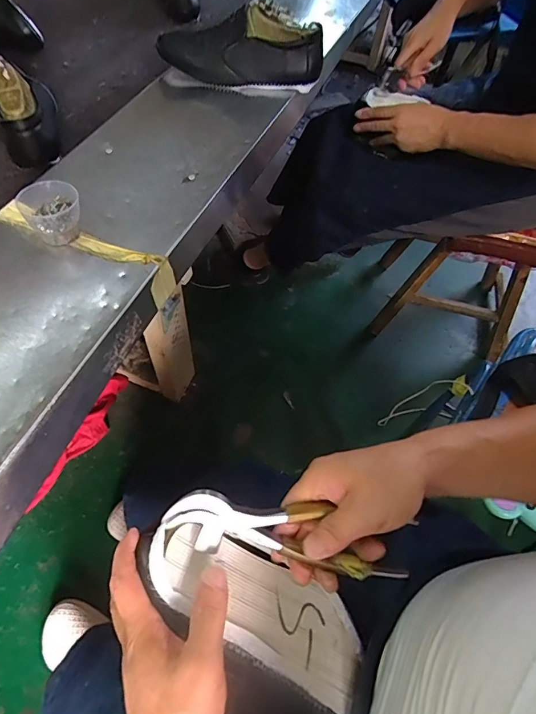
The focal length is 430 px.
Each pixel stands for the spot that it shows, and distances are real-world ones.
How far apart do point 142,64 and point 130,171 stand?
1.232 feet

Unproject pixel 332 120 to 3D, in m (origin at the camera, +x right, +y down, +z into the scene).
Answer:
(0.133, -0.492, 0.872)

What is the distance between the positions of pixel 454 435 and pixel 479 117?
616 millimetres

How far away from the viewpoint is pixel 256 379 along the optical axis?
1203 mm

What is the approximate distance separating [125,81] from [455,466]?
82.0 centimetres

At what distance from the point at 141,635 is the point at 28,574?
797 millimetres

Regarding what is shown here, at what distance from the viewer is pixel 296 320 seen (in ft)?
4.312

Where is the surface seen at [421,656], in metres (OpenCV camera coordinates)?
(0.114, 0.223, 0.338)

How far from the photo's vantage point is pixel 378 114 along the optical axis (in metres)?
0.806

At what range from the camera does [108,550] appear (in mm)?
963

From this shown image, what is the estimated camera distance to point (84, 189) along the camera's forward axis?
0.531m

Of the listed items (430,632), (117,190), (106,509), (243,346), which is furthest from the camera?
(243,346)

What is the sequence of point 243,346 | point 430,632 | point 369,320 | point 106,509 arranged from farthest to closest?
point 369,320, point 243,346, point 106,509, point 430,632

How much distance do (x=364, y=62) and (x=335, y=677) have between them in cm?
231.9

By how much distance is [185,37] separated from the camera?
65.5cm

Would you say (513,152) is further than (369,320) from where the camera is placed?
No

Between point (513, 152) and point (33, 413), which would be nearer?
point (33, 413)

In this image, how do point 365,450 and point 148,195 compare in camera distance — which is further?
point 148,195

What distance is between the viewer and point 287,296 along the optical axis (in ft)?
4.406

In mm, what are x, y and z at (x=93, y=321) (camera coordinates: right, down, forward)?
(-179, -38, 431)

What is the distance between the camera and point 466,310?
1.153 meters

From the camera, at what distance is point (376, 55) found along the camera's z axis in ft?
6.434

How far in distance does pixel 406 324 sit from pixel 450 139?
25.25 inches
